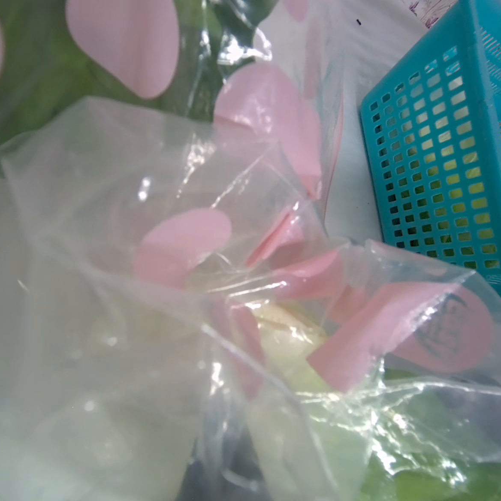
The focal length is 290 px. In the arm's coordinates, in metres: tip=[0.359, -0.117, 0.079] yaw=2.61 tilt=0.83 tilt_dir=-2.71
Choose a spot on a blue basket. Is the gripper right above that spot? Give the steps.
Blue basket: at (471, 88)
Spot straight below the gripper: (155, 376)
Error right in the picture ≈ 0.178 m
Error up in the picture ≈ 0.167 m
Picture right, in the arm's axes = (cos(yaw), sin(yaw)) = (cos(2.61), sin(2.61)) = (-0.862, 0.507)
Picture up, in the arm's axes = (-sin(yaw), cos(yaw)) = (-0.507, -0.862)
Move = error right × picture right + error up × picture up = 0.178 × (-0.862, 0.507) + 0.167 × (-0.507, -0.862) = (-0.238, -0.054) m
New position = tip + move = (0.359, -0.117) + (-0.238, -0.054) = (0.121, -0.171) m
Distance to move = √((-0.238)² + (-0.054)²) = 0.244 m
Lined up (within 0.02 m)? 0.244 ≥ 0.02, so no
